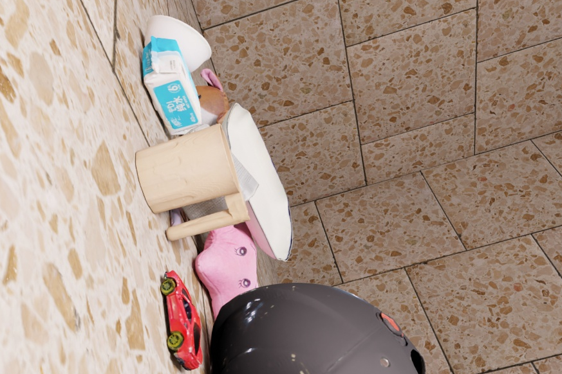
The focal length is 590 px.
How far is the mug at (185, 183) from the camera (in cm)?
69.9
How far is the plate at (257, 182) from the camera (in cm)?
92.5
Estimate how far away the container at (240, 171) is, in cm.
78.1
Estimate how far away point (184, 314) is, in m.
0.600
